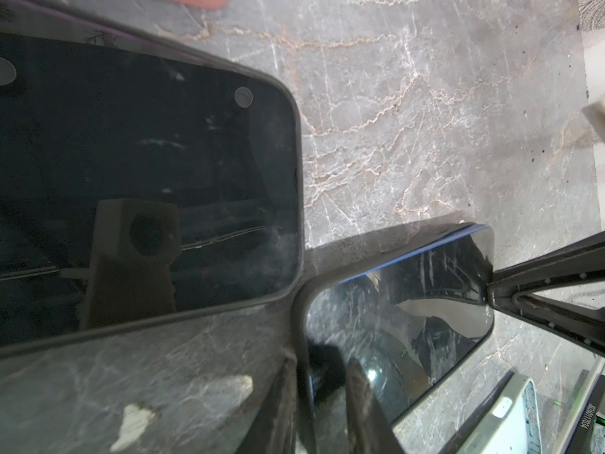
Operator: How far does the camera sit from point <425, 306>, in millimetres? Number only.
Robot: 124
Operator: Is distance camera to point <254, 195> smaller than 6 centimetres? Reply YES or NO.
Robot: NO
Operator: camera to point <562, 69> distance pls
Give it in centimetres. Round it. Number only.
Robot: 30
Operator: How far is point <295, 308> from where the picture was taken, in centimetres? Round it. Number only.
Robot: 10
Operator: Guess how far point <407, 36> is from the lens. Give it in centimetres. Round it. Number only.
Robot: 14
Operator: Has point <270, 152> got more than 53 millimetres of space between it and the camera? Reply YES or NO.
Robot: YES
